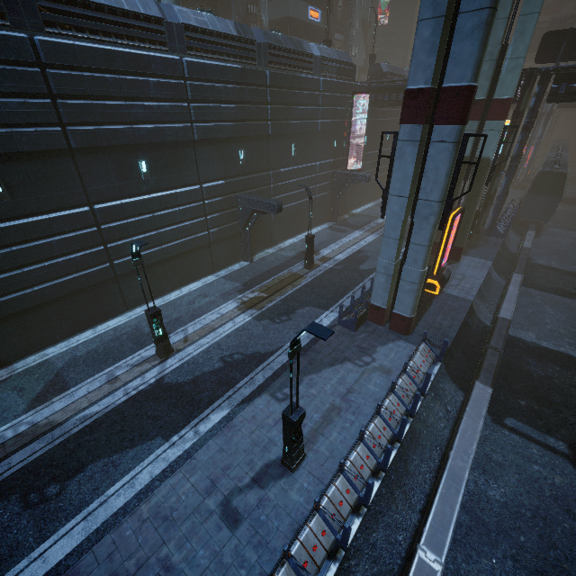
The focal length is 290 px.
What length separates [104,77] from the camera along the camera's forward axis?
473 inches

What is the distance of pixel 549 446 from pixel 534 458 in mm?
958

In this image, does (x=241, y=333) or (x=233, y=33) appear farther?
(x=233, y=33)

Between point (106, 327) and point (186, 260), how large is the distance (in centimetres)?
581

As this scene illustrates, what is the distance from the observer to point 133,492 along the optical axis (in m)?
8.41

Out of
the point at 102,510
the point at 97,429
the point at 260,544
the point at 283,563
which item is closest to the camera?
the point at 283,563

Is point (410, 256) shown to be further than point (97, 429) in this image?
Yes

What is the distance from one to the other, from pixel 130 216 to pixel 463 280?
20.4m

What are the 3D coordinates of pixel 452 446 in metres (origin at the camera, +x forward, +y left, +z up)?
(9.88, -5.63, -5.45)

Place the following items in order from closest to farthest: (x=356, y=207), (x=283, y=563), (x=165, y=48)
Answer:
(x=283, y=563)
(x=165, y=48)
(x=356, y=207)

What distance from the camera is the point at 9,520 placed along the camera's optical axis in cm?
786

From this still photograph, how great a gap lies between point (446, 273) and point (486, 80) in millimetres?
11146

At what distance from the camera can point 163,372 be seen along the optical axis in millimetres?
12391

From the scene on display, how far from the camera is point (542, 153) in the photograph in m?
71.2

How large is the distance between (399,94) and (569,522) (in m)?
29.9

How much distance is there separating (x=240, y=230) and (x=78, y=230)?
31.7ft

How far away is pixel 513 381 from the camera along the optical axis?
43.3ft

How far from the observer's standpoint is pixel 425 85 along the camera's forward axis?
31.9ft

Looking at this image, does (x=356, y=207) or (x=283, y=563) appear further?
(x=356, y=207)

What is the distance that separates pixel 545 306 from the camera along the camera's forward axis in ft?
60.1

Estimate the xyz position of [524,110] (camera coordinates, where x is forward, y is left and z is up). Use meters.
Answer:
(22.97, -18.84, 14.18)

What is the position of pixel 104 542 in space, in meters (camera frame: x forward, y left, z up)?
(7.44, 4.73, -6.57)

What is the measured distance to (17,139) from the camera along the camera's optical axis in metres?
10.6
